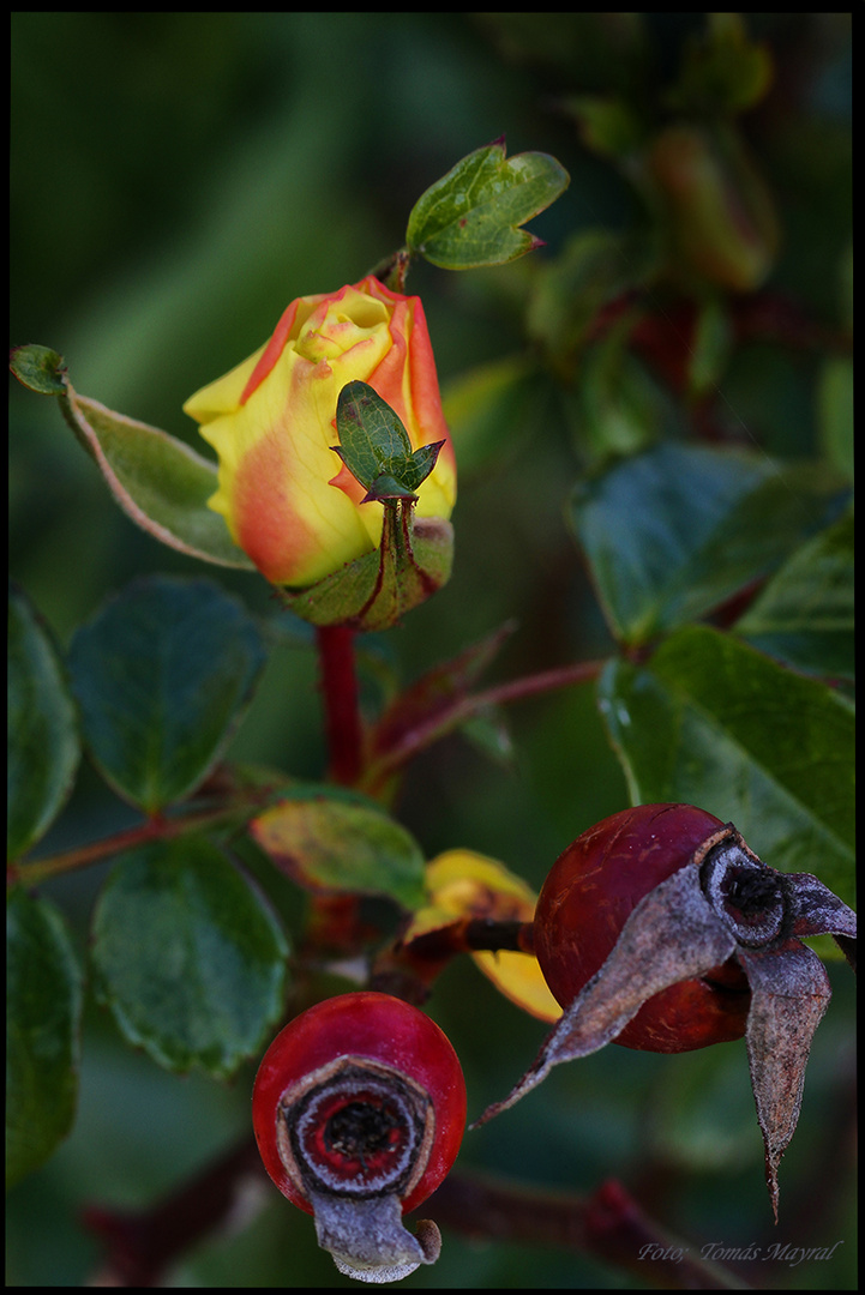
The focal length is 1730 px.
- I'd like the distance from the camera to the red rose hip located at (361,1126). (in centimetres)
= 12.5
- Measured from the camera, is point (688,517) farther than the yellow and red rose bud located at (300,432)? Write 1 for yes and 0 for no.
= 1
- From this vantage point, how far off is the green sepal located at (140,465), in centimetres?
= 14.5
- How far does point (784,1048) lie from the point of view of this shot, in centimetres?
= 11.8
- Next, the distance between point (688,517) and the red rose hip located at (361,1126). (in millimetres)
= 90
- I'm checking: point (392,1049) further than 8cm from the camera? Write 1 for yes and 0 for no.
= 1
